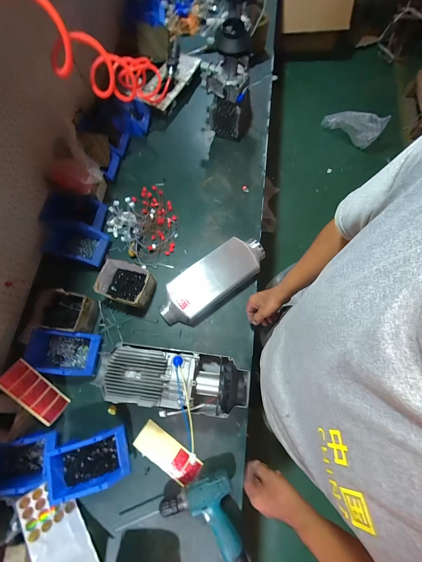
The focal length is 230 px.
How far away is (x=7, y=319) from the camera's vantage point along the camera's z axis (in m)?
0.71

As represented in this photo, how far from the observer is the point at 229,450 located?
25.27 inches

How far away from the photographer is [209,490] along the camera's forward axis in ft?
1.91

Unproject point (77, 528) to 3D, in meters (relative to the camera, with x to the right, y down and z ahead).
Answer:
(-0.329, 0.612, 0.581)

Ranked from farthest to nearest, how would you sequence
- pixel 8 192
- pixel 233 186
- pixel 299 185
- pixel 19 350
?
pixel 299 185 → pixel 233 186 → pixel 19 350 → pixel 8 192

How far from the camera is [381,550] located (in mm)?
172

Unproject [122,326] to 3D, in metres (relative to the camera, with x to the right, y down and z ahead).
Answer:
(-0.283, 0.147, 0.752)

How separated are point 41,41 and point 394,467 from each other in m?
1.31

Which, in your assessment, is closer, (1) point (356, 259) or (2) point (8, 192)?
(1) point (356, 259)

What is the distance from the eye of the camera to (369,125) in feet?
5.67

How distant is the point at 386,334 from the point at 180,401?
463 mm

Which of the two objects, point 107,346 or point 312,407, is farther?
point 107,346

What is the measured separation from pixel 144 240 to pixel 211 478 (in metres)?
0.73

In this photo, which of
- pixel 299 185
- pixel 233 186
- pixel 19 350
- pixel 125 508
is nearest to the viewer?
pixel 125 508

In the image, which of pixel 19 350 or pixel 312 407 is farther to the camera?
pixel 19 350

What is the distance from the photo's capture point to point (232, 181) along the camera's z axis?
934 mm

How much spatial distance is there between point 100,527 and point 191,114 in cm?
143.9

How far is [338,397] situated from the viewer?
0.22 metres

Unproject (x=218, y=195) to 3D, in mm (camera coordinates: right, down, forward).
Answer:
(28, -329, 903)

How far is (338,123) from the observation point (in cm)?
181.4

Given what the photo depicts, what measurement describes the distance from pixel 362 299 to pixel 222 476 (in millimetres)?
623

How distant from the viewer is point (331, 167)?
1808mm

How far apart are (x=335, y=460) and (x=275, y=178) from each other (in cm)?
186.8
